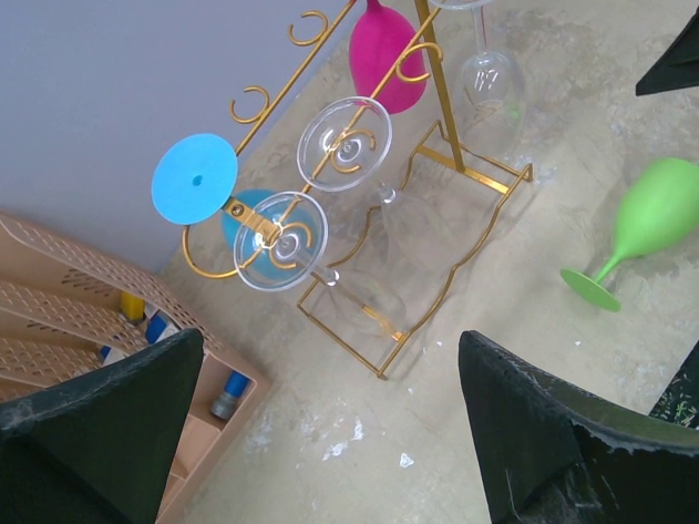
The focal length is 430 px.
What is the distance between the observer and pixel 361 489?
536mm

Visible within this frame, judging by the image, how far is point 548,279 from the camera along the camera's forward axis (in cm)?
54.3

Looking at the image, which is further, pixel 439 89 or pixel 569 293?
pixel 569 293

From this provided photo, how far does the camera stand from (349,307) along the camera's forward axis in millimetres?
621

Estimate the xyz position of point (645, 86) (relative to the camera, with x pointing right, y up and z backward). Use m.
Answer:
(0.298, 0.176, -0.427)

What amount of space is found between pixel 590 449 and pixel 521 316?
0.507 meters

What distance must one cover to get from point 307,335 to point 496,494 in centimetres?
53.2

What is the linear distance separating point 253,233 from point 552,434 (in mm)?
243

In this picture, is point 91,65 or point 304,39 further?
point 304,39

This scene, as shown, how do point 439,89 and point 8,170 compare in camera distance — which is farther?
point 8,170

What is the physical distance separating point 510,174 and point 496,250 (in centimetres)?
11.6

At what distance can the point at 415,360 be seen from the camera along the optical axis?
0.566 metres

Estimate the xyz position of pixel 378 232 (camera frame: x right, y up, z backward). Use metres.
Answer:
(0.043, 0.044, -0.645)

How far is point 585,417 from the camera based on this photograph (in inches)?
2.98

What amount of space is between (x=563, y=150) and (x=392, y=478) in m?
0.492

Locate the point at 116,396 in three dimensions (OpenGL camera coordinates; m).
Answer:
(-0.051, -0.029, -0.094)

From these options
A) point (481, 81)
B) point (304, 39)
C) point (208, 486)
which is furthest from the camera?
point (304, 39)

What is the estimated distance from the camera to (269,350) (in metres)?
0.641

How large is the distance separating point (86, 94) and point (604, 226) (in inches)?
26.68

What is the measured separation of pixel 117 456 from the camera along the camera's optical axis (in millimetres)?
95

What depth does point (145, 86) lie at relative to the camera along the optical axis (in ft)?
1.945

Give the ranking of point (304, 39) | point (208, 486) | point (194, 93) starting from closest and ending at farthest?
point (208, 486)
point (194, 93)
point (304, 39)

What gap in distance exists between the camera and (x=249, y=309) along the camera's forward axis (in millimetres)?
675
